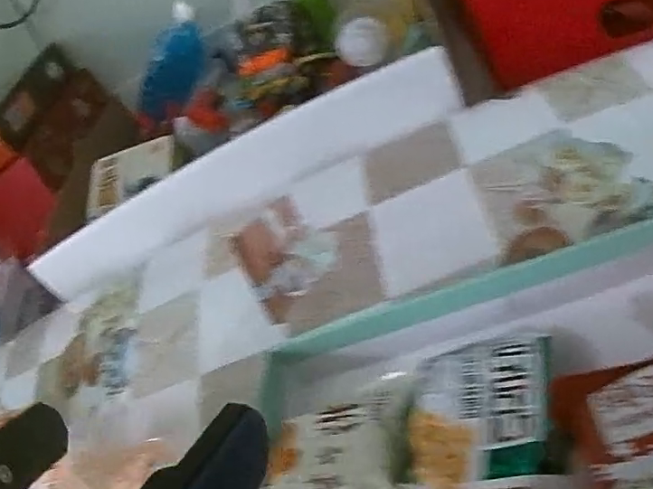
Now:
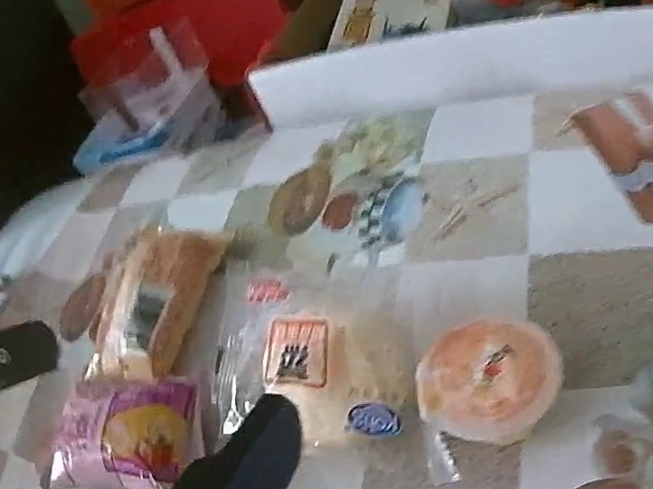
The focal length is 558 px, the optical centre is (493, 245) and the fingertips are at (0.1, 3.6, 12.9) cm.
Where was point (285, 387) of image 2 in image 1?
out of view
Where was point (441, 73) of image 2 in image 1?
[153, 225]
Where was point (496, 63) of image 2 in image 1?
[190, 202]
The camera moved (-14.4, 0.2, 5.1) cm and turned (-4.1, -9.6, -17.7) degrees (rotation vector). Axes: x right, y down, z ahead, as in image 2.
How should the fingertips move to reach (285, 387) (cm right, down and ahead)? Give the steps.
Match in image 1: out of view, so can't triangulate
Depth by eye: about 18.3 cm
Right of the camera: about -7.3 cm
Down from the camera: about 5.0 cm
Offset = (right, down, depth) - fingertips = (-7.3, 5.0, 18.3) - (0.1, 3.6, 12.9) = (-7.4, 1.4, 5.4) cm
Would closing now pinch that exact spot? no
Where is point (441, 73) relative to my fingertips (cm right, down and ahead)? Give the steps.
Match in image 1: (153, 225)
Lens distortion: too large to triangulate
Depth by eye: about 35.1 cm
Right of the camera: about -3.4 cm
Down from the camera: about -11.2 cm
Offset = (right, down, depth) - fingertips = (-3.4, -11.2, 35.1) - (0.1, 3.6, 12.9) = (-3.5, -14.8, 22.2) cm
Would closing now pinch that exact spot? no
